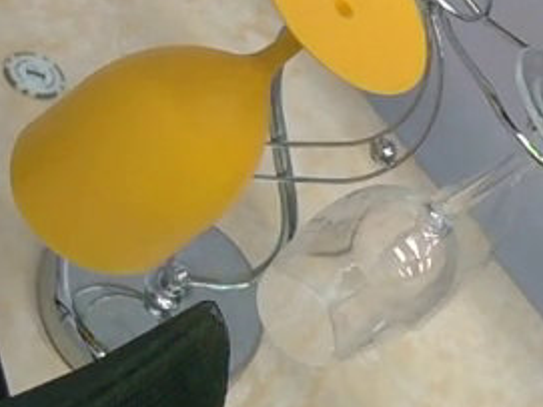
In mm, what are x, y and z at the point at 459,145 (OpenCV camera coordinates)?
(195, -61, 885)

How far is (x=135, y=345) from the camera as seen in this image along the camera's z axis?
0.124 metres

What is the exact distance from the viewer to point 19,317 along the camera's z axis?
563 mm

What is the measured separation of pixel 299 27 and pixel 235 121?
0.230 ft

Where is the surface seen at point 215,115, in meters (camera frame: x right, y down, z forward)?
(-0.019, -0.034, 0.347)

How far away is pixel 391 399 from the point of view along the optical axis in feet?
2.165

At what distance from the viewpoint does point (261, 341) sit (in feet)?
2.079

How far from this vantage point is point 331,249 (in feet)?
1.313

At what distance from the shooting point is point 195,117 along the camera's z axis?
0.346 metres

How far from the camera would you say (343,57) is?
11.59 inches

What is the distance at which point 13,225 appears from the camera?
59.8cm

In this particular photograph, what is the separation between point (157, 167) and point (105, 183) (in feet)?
0.078

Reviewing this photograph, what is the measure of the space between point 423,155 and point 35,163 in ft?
1.738

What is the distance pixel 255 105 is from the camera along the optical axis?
0.352 metres

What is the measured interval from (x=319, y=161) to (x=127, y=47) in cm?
18.1

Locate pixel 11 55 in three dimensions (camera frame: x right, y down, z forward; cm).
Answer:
(-17.8, -10.5, 67.8)

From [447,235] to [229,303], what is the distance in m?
0.270
